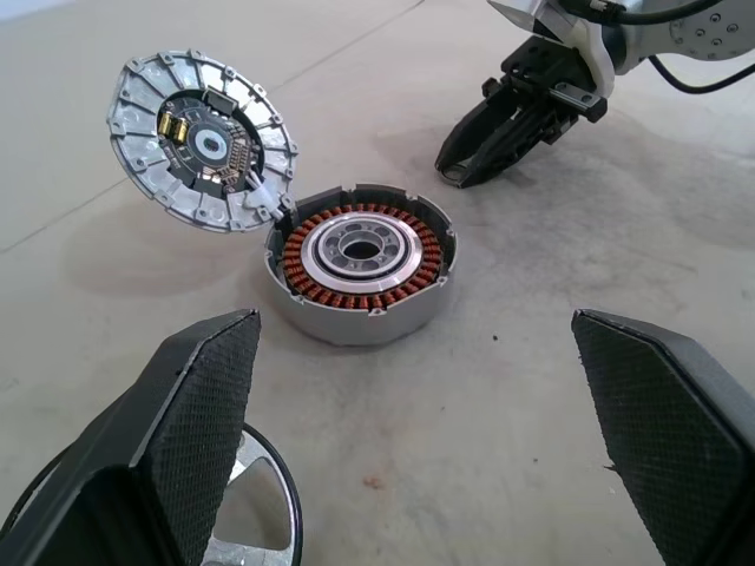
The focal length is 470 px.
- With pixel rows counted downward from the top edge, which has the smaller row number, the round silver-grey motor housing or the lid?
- The lid
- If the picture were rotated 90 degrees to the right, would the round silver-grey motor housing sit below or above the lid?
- Below
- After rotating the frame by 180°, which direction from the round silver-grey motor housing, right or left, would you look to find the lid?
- Right
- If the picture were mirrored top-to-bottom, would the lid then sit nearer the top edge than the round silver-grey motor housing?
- No
